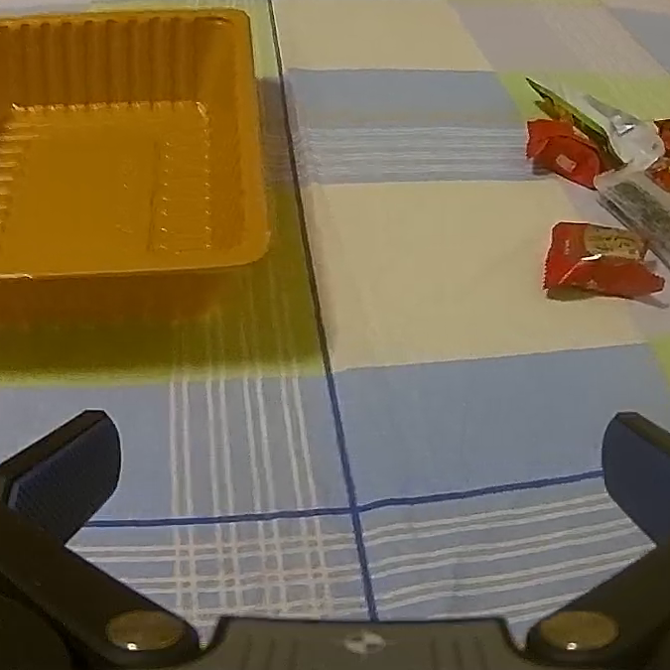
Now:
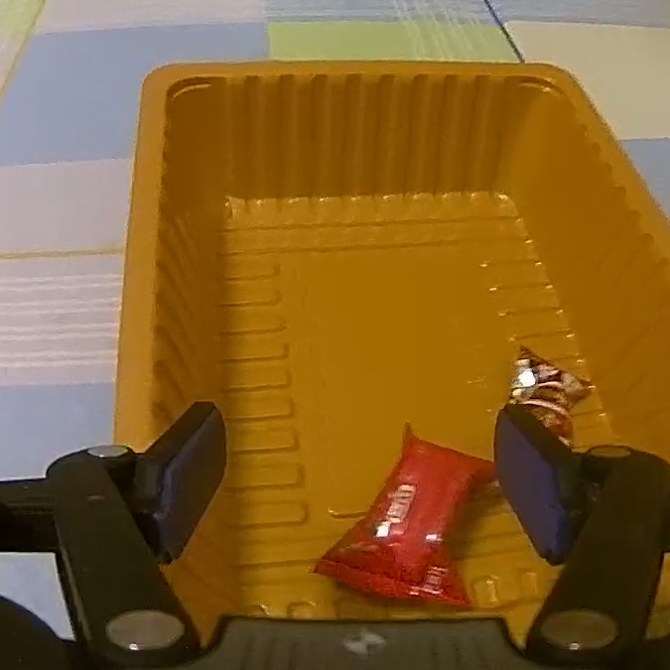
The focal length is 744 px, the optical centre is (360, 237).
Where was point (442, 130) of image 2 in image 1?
[152, 57]
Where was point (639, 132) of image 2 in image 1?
[345, 65]
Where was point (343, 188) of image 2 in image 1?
[88, 99]
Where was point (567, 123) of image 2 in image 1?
[229, 44]
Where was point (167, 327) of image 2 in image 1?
out of view
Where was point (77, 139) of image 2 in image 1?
out of view
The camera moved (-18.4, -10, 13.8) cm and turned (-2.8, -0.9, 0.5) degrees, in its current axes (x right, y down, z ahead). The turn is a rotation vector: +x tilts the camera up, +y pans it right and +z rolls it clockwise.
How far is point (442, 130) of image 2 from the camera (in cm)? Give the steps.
Same point in image 1: (152, 57)
Lens distortion: too large to triangulate
Depth by eye ≈ 36.8 cm
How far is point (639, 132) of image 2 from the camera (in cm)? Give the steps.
Same point in image 1: (345, 65)
Lens distortion: too large to triangulate
Depth by eye ≈ 44.3 cm
